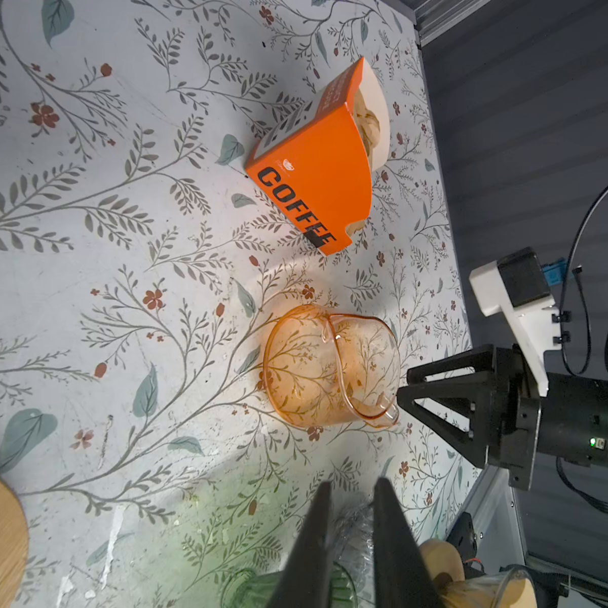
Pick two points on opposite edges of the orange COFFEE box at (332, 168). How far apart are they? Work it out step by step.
Actual span ≈ 11.7 cm
Opposite edges: (282, 212), (389, 121)
Span in pixels = √((389 - 282)² + (212 - 121)²) = 140 px
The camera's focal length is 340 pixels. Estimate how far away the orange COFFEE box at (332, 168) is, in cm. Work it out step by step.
Depth = focal length × actual span / span in pixels = 340 × 11.7 / 140 = 28.4 cm
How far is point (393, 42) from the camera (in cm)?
49.0
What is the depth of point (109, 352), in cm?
21.3
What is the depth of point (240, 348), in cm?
28.0
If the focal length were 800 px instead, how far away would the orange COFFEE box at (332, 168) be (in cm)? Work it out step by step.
Depth = focal length × actual span / span in pixels = 800 × 11.7 / 140 = 66.9 cm
